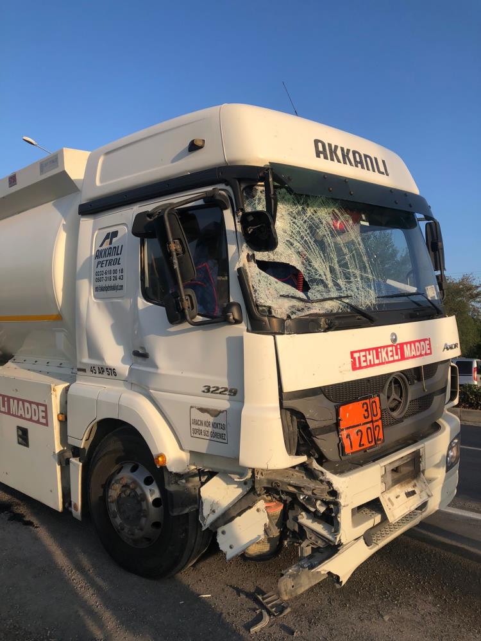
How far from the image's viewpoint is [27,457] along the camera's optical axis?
4508 millimetres

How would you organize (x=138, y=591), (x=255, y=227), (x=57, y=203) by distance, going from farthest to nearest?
(x=57, y=203), (x=138, y=591), (x=255, y=227)

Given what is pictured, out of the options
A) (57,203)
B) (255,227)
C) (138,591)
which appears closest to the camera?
(255,227)

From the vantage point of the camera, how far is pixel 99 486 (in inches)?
151

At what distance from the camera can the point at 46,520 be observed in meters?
4.72

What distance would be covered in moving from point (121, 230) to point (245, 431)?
1905mm

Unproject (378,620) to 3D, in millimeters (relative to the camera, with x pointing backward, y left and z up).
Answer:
(-3039, -860, -1874)

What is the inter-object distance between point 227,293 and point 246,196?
1.95ft

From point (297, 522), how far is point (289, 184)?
2.07m

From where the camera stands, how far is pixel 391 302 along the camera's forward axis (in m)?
3.48

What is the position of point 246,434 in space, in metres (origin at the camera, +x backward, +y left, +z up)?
(-2.71, -0.03, -0.64)

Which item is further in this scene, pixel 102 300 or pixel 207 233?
pixel 102 300

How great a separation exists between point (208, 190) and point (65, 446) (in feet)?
8.53

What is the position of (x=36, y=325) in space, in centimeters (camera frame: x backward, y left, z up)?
(-471, 198, -5)

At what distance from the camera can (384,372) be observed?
3.18 metres

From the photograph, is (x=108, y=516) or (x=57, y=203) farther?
(x=57, y=203)

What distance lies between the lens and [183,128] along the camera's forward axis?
3.30 metres

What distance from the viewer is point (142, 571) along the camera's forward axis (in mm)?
3533

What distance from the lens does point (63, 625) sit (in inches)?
121

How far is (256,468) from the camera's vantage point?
8.93ft

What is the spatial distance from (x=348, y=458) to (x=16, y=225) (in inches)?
159

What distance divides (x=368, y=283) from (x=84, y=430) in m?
2.46

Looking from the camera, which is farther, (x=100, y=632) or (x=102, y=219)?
(x=102, y=219)
